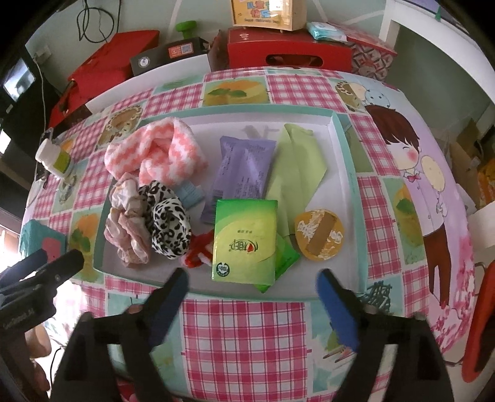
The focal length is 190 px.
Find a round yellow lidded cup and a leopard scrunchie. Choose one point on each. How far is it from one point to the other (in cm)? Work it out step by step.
Round yellow lidded cup: pixel (319, 235), depth ≈ 16.8 cm
Leopard scrunchie: pixel (170, 223), depth ≈ 15.1 cm
Difference across the image ≈ 13.2 cm
Depth difference = 16.8 − 15.1 = 1.7 cm
Straight-line distance = √(difference across the image² + depth difference²) = √(13.2² + 1.7²) = 13.3 cm
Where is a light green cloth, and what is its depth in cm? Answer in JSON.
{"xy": [294, 164], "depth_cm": 20.3}
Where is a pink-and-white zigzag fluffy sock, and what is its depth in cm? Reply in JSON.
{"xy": [161, 151], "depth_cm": 20.2}
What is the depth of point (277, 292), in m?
0.169
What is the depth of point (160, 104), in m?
0.292
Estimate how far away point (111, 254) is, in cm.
19.1
